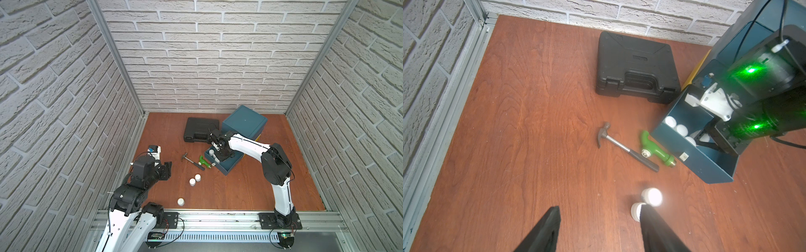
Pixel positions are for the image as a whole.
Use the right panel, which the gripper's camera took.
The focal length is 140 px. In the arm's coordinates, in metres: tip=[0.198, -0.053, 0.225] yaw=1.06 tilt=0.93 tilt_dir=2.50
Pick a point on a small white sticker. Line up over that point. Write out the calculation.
Small white sticker: at (684, 156)
Spot straight below the gripper: (584, 204)
Error right in the image ≈ 0.235 m
Error up in the image ≈ 0.095 m
Image right, in the arm's axes = (cos(yaw), sin(yaw)) = (cos(1.06), sin(1.06)) = (0.489, 0.872)
Image up, in the arm's axes = (-sin(yaw), cos(yaw)) = (-0.872, 0.489)
Move = error right × image right + error up × image up = 0.235 × (0.489, 0.872) + 0.095 × (-0.872, 0.489) = (0.032, 0.251) m
Goal = tip + move = (0.198, -0.053) + (0.032, 0.251) = (0.230, 0.198) m
Distance to move = √(0.032² + 0.251²) = 0.253 m
Lined up before the move (within 0.02 m)? 0.253 ≥ 0.02, so no
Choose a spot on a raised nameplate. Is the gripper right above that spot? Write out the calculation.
Raised nameplate: at (639, 57)
Spot straight below the gripper: (584, 204)
Error right in the image ≈ 0.136 m
Error up in the image ≈ 0.347 m
Image right, in the arm's axes = (cos(yaw), sin(yaw)) = (cos(1.06), sin(1.06)) = (0.489, 0.872)
Image up, in the arm's axes = (-sin(yaw), cos(yaw)) = (-0.872, 0.489)
Move = error right × image right + error up × image up = 0.136 × (0.489, 0.872) + 0.347 × (-0.872, 0.489) = (-0.236, 0.288) m
Goal = tip + move = (0.198, -0.053) + (-0.236, 0.288) = (-0.038, 0.235) m
Distance to move = √((-0.236)² + 0.288²) = 0.372 m
Lined up (within 0.02 m)? 0.372 ≥ 0.02, so no
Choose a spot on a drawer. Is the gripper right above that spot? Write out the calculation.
Drawer: at (704, 170)
Spot straight below the gripper: (584, 204)
Error right in the image ≈ 0.278 m
Error up in the image ≈ 0.067 m
Image right, in the arm's axes = (cos(yaw), sin(yaw)) = (cos(1.06), sin(1.06)) = (0.489, 0.872)
Image up, in the arm's axes = (-sin(yaw), cos(yaw)) = (-0.872, 0.489)
Move = error right × image right + error up × image up = 0.278 × (0.489, 0.872) + 0.067 × (-0.872, 0.489) = (0.078, 0.275) m
Goal = tip + move = (0.198, -0.053) + (0.078, 0.275) = (0.276, 0.222) m
Distance to move = √(0.078² + 0.275²) = 0.286 m
Lined up (within 0.02 m)? 0.286 ≥ 0.02, so no
